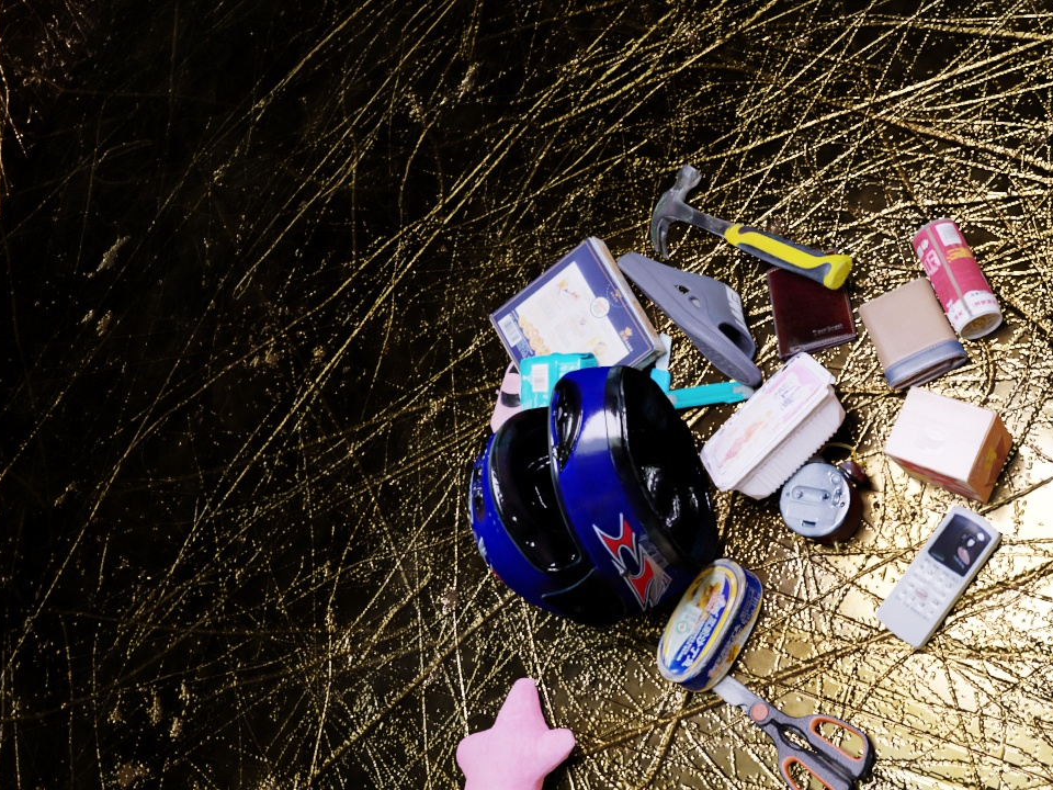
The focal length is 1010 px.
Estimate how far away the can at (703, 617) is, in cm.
111.2
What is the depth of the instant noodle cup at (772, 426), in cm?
112.8
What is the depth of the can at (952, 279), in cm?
111.6
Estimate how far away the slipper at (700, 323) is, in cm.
124.0
